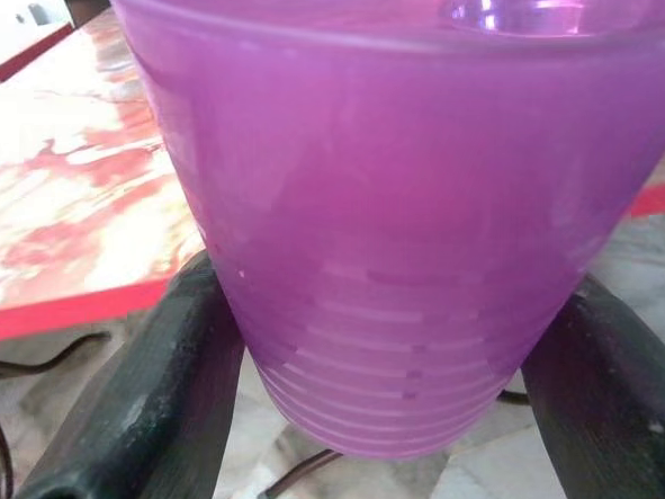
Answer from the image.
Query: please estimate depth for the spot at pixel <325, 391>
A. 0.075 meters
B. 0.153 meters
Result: A
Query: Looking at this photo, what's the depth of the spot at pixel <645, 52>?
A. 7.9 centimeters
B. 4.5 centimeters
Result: B
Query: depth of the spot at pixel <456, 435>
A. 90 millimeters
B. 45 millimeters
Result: A
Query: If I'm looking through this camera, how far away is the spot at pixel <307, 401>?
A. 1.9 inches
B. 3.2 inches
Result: B
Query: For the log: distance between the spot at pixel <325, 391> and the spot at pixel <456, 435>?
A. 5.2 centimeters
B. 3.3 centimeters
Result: B
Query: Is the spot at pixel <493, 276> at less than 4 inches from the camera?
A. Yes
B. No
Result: A
